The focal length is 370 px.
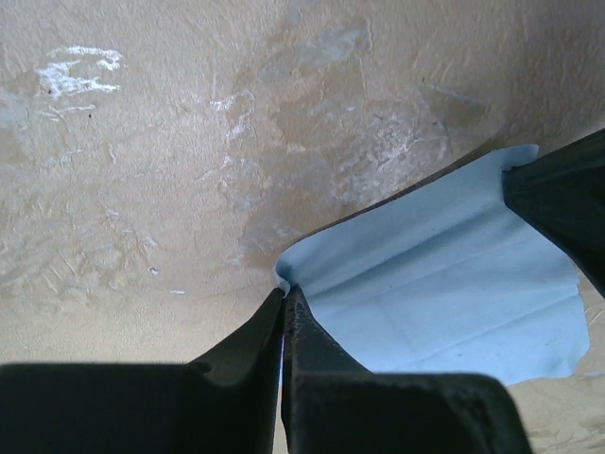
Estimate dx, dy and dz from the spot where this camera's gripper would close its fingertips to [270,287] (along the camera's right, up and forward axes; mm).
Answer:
(-7, 2, 1)

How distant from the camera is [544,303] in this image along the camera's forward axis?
0.513 ft

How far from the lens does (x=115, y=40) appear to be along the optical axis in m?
0.099

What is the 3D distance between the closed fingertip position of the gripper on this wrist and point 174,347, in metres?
0.064

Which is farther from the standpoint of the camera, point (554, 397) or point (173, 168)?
point (554, 397)

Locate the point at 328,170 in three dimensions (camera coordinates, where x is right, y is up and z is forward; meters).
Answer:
(0.007, 0.020, 0.121)

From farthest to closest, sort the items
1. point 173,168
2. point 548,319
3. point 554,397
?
point 554,397
point 548,319
point 173,168

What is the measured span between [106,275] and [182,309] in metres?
0.033

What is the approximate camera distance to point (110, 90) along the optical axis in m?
0.106

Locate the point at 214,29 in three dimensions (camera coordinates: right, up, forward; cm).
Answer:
(-2.5, 5.4, 9.8)

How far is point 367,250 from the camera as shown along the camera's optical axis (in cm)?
13.8

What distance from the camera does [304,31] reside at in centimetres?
9.8

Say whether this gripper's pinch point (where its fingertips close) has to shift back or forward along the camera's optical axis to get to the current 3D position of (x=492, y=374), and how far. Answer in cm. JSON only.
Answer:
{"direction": "forward", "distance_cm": 3.4}

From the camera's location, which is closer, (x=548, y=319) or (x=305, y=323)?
(x=305, y=323)

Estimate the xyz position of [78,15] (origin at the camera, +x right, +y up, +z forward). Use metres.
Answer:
(-0.060, 0.056, 0.096)

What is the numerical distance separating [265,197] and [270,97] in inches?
1.31

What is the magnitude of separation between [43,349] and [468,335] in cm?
19.5

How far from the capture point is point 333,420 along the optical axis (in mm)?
30

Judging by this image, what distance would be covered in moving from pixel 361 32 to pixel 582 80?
67 millimetres

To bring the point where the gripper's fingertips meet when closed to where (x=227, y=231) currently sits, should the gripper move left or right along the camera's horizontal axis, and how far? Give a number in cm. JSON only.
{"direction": "left", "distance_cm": 2.1}

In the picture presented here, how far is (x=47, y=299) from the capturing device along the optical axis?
0.495ft

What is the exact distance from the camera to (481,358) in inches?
6.92

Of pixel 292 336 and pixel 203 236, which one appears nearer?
pixel 292 336

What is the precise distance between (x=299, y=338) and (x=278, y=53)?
0.076 m

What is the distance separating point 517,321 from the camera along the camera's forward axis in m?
0.162

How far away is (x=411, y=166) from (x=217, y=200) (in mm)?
66

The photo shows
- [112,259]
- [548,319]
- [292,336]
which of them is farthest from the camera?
[548,319]
